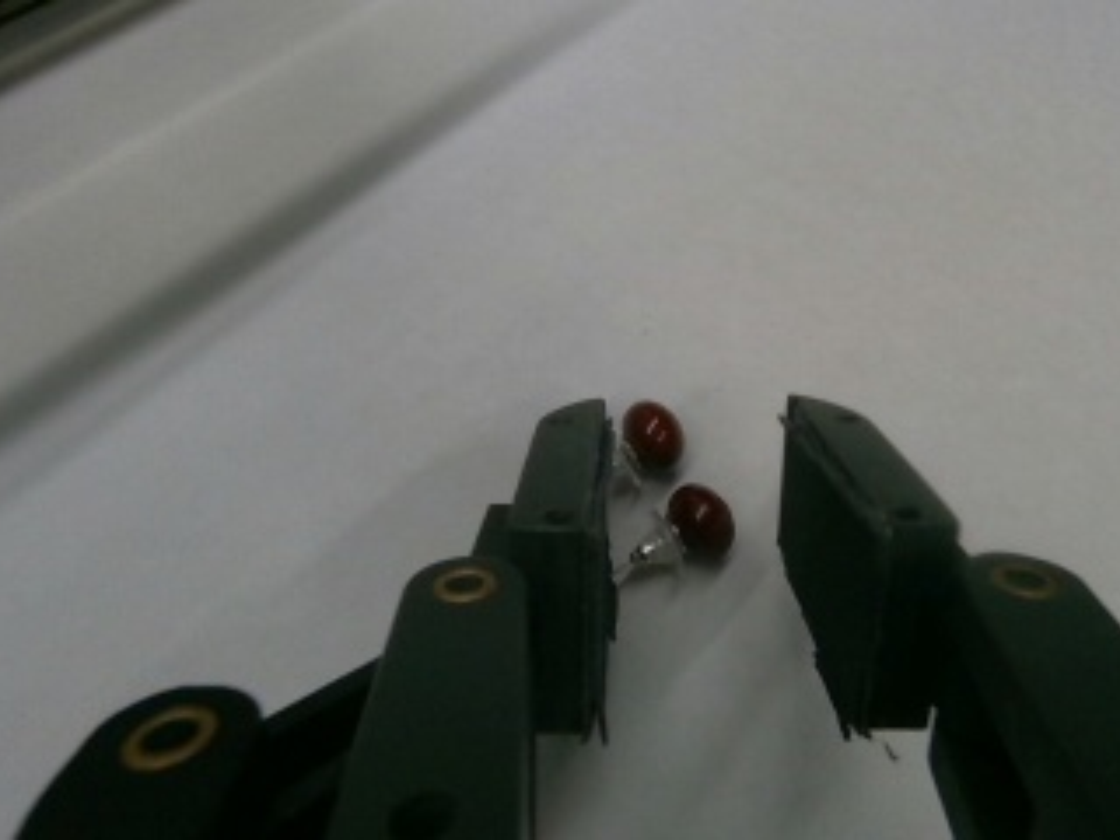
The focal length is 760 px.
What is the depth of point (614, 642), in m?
0.110
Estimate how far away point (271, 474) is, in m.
0.117
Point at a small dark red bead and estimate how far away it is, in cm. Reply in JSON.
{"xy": [649, 425], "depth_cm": 11.7}
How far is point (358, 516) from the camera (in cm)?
11.6
